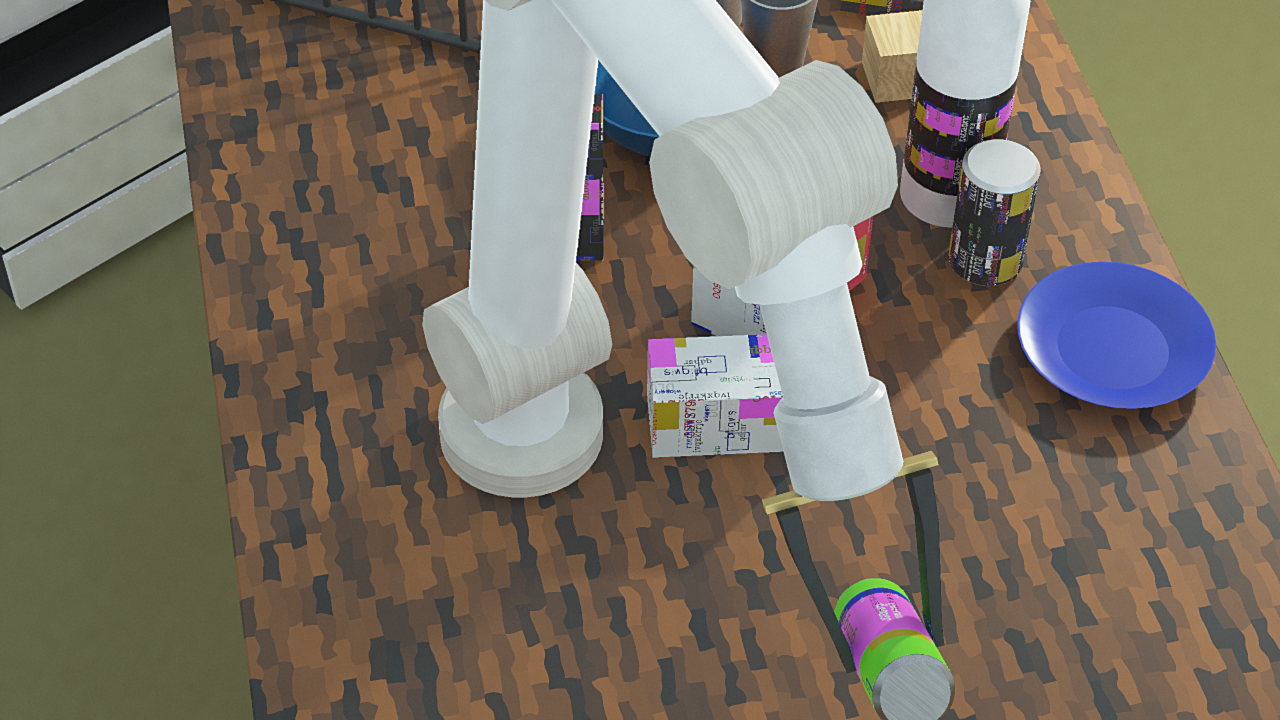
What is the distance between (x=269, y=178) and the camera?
7.052 ft

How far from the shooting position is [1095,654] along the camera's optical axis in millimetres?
1811

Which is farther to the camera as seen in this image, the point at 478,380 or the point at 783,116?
the point at 478,380

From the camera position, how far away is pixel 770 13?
2.157 metres

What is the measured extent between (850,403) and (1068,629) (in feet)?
1.514

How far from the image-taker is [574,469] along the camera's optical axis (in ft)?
6.244

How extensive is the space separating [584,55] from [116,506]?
157.3 centimetres

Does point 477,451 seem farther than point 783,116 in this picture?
Yes

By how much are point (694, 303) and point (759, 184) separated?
2.113 feet

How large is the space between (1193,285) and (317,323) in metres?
1.566

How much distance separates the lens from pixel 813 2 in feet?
7.106

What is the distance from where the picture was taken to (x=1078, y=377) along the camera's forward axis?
78.39 inches

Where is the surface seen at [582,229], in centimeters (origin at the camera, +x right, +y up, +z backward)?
(-5.0, 11.4, -205.3)

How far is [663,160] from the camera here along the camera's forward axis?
4.662 ft

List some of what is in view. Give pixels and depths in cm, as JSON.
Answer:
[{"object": "plate", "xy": [1116, 335], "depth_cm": 202.4}, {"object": "cube", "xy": [891, 54], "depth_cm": 218.1}]

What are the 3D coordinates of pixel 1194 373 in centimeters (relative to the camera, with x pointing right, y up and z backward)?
(46.7, -1.1, -197.8)

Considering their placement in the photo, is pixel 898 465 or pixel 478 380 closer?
pixel 898 465

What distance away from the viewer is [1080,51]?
11.554ft
